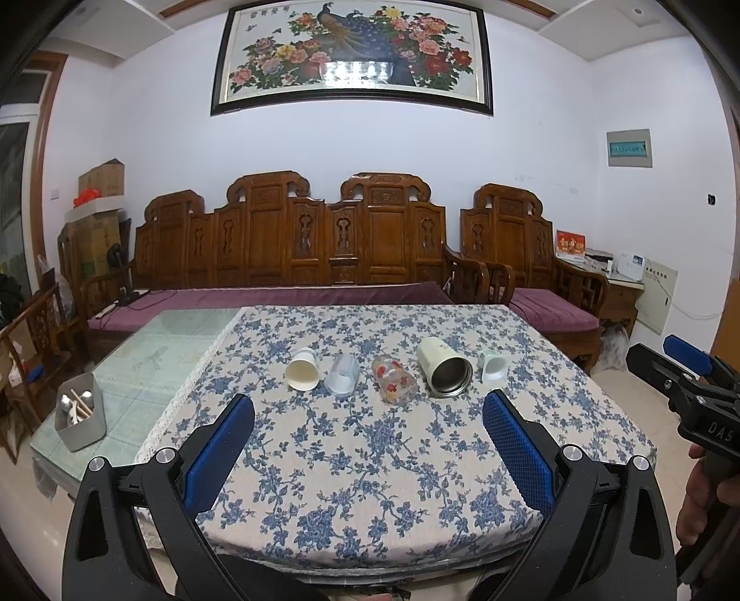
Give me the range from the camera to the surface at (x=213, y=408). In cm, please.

47.4 cm

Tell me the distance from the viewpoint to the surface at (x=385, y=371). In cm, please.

53.1 cm

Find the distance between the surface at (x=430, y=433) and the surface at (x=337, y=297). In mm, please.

1033 mm

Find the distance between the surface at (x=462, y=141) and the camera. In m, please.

1.459 m

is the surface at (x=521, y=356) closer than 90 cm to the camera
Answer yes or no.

yes

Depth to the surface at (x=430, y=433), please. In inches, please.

17.7 in

